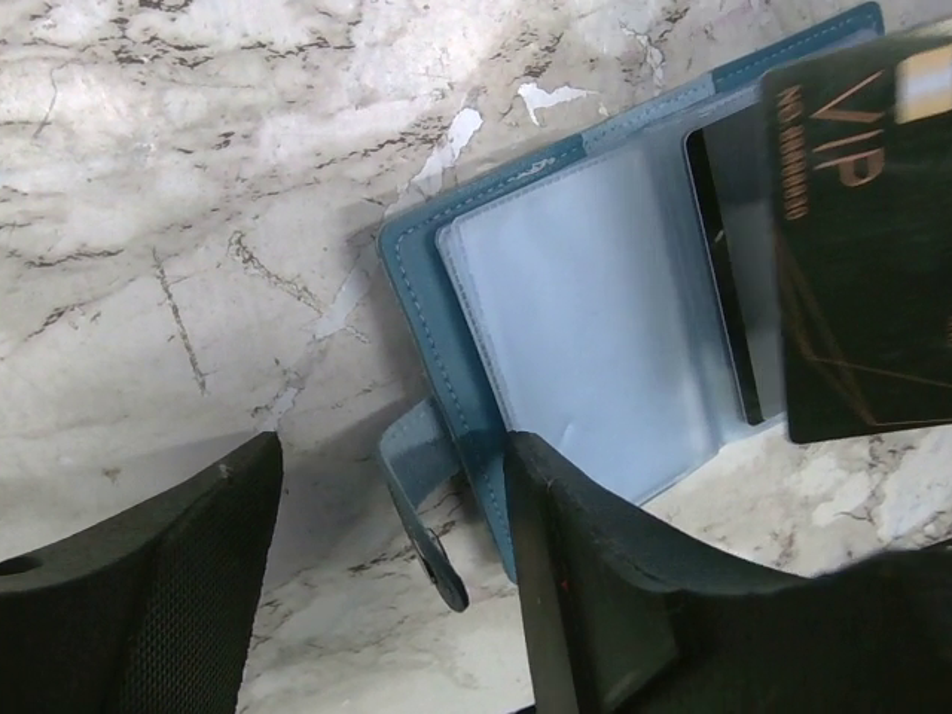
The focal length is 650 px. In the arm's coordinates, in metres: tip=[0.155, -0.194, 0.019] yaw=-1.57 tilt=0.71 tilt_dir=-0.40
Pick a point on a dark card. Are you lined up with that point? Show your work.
Dark card: at (906, 115)
Going straight down, the gripper lands at: (391, 443)
Error right in the picture ~ 0.081 m
Error up in the picture ~ 0.069 m
Picture right, in the arm's axes = (cos(yaw), sin(yaw)) = (cos(-1.57), sin(-1.57)) = (0.001, -1.000)
Picture up, in the arm's axes = (-sin(yaw), cos(yaw)) = (1.000, 0.001)
Move = error right * picture right + error up * picture up = 0.081 * (0.001, -1.000) + 0.069 * (1.000, 0.001) = (0.069, -0.081) m
New position = tip + move = (0.155, -0.194) + (0.069, -0.081) = (0.224, -0.275) m
Length of the move = sqrt(0.069**2 + (-0.081)**2) = 0.106 m
Lined up (within 0.02 m)? 0.106 >= 0.02, so no
